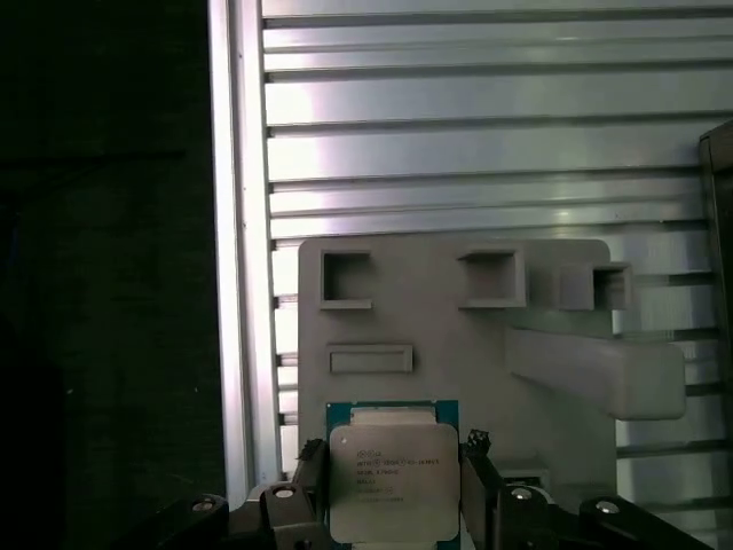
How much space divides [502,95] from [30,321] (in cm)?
124.7

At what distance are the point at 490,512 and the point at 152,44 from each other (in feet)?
4.437

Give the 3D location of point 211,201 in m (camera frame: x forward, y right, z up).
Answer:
(1.143, -0.388, 0.202)

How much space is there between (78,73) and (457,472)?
1379 mm

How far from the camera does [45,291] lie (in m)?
1.124

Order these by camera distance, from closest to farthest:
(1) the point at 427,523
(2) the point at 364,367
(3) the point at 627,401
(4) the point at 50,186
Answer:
(1) the point at 427,523, (3) the point at 627,401, (2) the point at 364,367, (4) the point at 50,186

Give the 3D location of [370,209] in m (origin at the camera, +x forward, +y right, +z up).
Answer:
(0.320, 0.004, 0.051)

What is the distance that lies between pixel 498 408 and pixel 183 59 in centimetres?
119.5

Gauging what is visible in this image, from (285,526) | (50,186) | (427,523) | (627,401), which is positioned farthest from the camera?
(50,186)

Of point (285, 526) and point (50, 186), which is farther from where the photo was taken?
point (50, 186)

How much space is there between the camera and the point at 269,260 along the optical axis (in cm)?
31.4

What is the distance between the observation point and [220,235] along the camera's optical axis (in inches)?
12.31

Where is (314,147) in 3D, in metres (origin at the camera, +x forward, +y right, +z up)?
(0.319, -0.036, 0.094)

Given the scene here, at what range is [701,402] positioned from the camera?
0.321 m

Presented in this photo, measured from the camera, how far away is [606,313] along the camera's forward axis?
0.316 meters

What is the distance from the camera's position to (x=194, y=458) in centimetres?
111.4

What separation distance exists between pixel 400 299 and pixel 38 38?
1351 mm

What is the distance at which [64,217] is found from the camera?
113.1cm

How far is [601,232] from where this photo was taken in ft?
1.066

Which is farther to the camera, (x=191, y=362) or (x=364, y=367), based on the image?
(x=191, y=362)

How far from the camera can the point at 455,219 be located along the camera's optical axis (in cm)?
32.1

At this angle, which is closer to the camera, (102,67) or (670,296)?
(670,296)

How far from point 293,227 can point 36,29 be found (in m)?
1.294
